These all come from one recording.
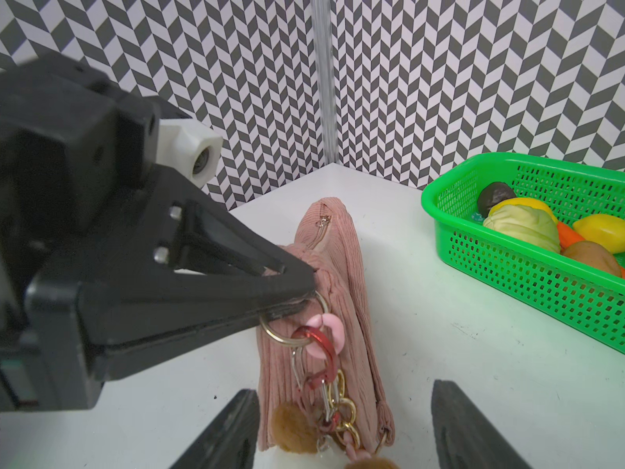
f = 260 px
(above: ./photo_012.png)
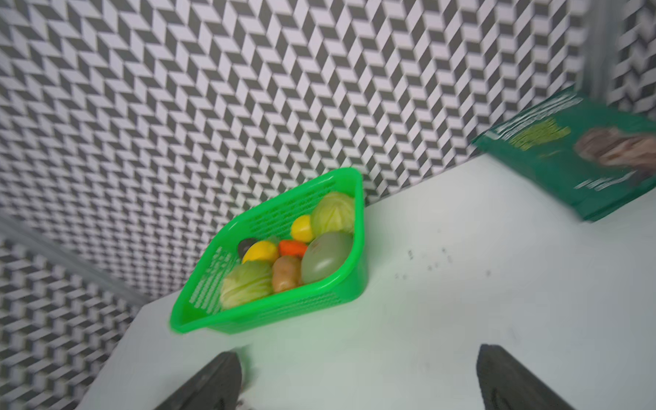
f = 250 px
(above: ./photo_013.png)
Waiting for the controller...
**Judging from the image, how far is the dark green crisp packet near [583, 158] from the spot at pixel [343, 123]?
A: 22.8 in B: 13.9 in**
B

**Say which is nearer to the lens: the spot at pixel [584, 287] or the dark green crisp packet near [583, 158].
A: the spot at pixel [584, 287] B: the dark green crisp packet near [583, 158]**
A

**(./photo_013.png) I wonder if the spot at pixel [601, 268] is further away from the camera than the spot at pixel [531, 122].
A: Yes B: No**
B

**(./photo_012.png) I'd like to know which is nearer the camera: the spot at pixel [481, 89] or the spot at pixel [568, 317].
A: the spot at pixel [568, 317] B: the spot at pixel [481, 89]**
A

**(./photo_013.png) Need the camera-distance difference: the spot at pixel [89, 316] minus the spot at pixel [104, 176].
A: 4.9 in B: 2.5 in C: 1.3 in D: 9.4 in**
A

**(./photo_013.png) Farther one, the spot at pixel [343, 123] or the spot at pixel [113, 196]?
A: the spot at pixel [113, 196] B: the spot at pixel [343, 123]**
A

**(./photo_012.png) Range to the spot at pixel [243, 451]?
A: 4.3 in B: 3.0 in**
B

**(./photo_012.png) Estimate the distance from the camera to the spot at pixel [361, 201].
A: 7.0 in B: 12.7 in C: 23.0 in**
C

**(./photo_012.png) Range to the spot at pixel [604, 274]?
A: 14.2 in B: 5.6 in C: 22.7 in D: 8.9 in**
D

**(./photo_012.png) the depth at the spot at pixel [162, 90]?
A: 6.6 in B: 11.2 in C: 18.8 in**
C

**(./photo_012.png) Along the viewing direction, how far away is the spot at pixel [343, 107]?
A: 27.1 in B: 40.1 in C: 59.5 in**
A

